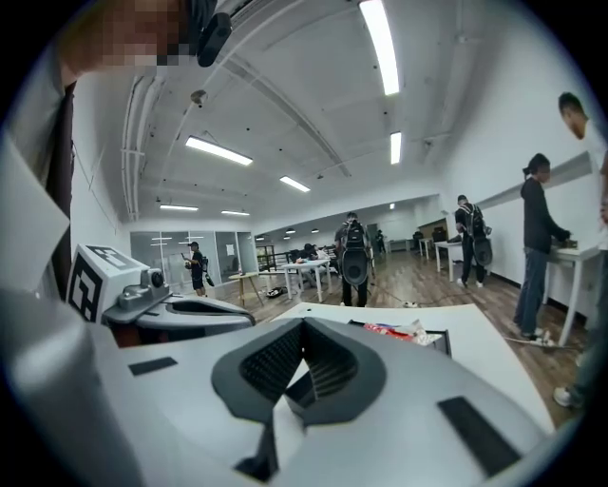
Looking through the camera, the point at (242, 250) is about 5.66 m away.
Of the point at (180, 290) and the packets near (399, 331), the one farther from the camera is the point at (180, 290).
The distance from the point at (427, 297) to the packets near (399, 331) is 2.43 m.
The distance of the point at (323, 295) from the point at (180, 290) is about 4.64 m.
